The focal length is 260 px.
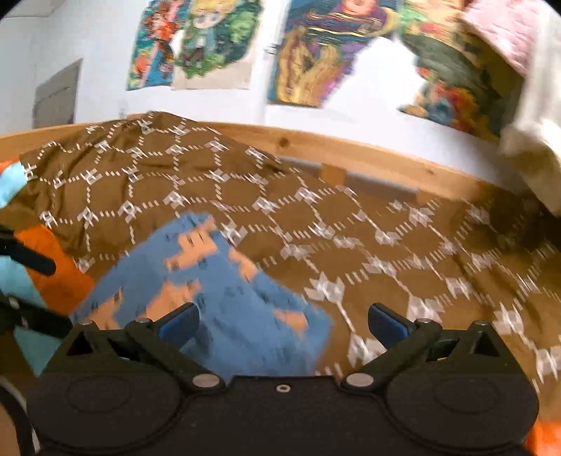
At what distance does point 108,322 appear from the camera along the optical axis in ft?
0.66

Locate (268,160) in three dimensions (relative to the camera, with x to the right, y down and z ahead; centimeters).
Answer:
(-2.8, -15.6, 48.2)

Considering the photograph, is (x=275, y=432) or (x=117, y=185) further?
(x=117, y=185)

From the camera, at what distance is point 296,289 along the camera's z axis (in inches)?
10.16

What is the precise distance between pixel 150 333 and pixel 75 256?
317mm

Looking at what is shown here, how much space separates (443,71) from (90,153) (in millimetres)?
700

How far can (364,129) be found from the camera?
0.50 m

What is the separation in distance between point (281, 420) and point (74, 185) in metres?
0.44

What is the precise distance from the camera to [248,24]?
0.49 metres

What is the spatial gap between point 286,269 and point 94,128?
1.535ft

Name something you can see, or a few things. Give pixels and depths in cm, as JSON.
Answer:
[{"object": "white wall", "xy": [373, 76], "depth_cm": 44.9}, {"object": "wooden bed rail", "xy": [368, 158], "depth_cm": 45.3}]

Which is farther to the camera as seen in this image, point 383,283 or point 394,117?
point 394,117

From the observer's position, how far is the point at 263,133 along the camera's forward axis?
1.674 ft

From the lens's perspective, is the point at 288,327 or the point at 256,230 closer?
the point at 288,327

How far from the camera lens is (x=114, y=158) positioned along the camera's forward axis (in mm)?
366

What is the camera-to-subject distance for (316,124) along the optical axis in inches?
20.86

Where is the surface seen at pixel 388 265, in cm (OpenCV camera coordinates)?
(12.1, 2.6, 28.5)

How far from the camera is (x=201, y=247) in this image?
0.873 feet
